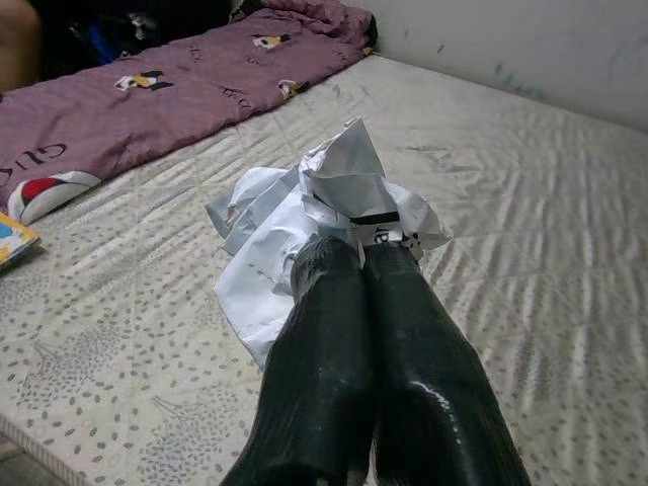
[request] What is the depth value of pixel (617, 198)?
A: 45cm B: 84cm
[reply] B: 84cm
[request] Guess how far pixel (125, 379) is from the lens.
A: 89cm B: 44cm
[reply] B: 44cm
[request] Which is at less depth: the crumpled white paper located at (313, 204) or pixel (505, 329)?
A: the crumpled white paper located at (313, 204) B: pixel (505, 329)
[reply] A: the crumpled white paper located at (313, 204)
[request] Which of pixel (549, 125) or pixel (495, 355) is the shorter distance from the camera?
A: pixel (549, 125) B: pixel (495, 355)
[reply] B: pixel (495, 355)
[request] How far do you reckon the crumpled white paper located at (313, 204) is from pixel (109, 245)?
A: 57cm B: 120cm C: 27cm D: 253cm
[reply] A: 57cm
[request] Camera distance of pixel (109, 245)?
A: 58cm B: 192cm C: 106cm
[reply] A: 58cm
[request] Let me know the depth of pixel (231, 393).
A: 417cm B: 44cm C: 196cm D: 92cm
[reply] B: 44cm
